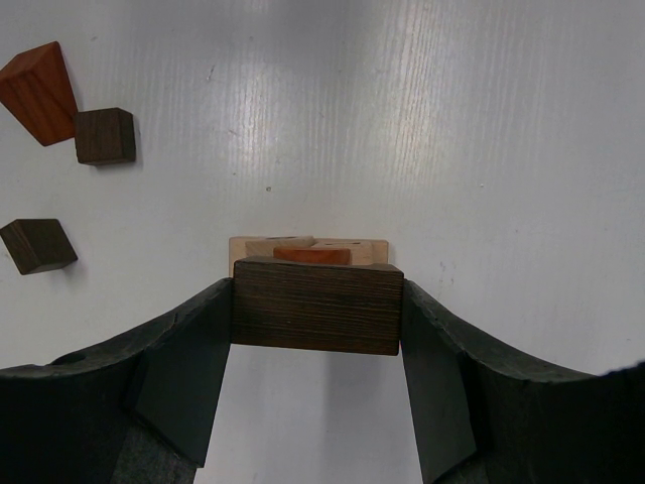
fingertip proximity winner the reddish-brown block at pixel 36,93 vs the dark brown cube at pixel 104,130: The dark brown cube.
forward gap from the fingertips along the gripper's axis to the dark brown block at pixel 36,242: 60mm.
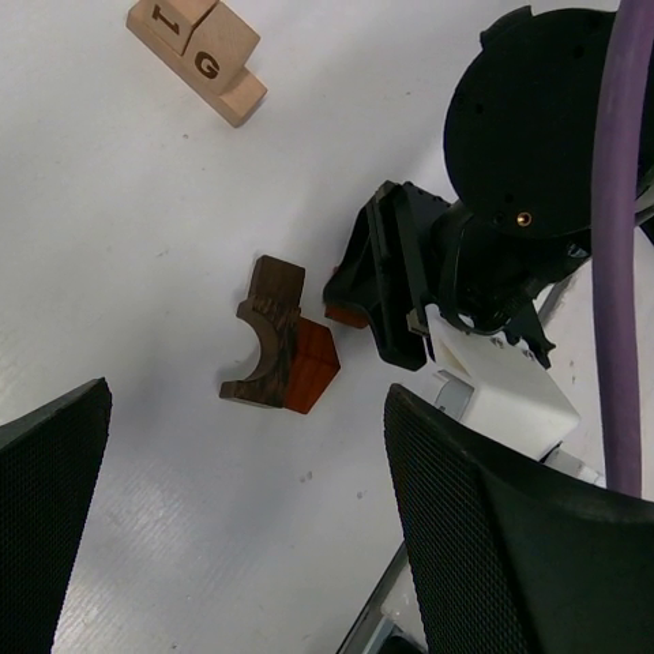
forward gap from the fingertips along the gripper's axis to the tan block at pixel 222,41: 232mm.
